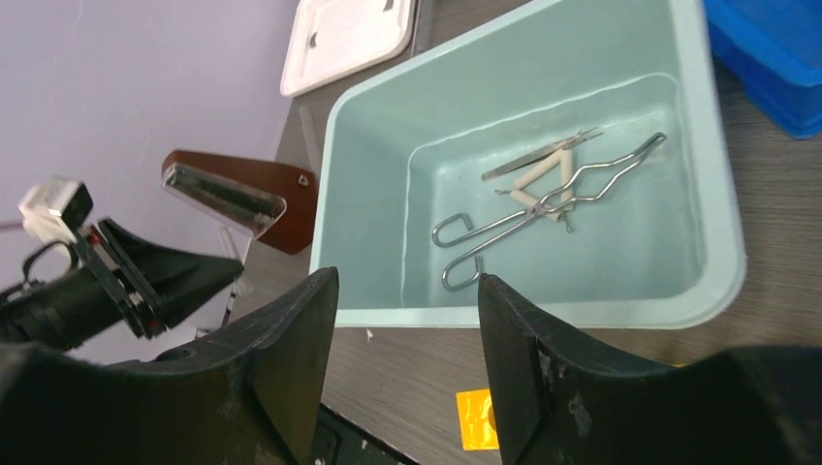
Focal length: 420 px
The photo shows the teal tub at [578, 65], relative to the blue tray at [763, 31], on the left.
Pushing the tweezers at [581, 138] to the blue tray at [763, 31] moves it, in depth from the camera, closer
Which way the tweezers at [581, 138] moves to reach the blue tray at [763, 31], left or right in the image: right.
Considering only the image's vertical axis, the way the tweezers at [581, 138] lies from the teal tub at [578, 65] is down.
